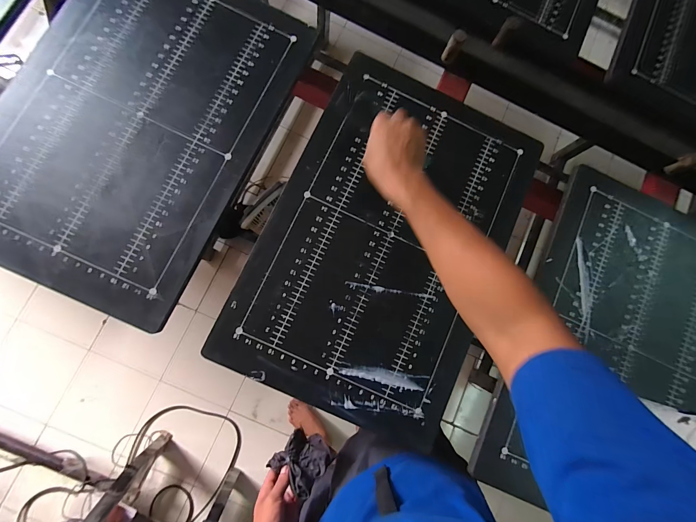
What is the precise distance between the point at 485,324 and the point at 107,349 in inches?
59.66

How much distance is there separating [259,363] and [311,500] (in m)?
0.35

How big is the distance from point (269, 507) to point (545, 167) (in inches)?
30.98

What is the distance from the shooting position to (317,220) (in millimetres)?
517

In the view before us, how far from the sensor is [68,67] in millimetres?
504

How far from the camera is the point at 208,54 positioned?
538 mm

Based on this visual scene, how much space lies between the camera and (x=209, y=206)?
0.50 m

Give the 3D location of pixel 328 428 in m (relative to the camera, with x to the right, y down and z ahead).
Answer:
(-0.080, 0.692, 1.249)

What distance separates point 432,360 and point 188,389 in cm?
122.9

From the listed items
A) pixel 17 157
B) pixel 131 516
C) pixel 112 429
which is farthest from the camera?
pixel 112 429

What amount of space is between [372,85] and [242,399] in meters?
1.30

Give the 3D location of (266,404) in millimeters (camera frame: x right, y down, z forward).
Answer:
(-353, 619, 1311)

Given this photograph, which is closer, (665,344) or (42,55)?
(42,55)

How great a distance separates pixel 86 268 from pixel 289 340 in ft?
1.10

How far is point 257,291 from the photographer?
0.49 meters

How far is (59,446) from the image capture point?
1.29 m

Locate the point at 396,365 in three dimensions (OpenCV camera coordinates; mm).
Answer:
(80, 173, 501)

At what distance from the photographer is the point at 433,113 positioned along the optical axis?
565 mm

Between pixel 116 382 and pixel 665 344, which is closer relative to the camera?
pixel 665 344

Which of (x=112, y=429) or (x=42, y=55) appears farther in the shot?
(x=112, y=429)

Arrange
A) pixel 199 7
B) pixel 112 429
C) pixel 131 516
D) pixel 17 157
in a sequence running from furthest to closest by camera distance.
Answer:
pixel 112 429, pixel 131 516, pixel 199 7, pixel 17 157

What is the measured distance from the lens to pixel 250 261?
19.46 inches

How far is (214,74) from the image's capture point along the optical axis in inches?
21.05
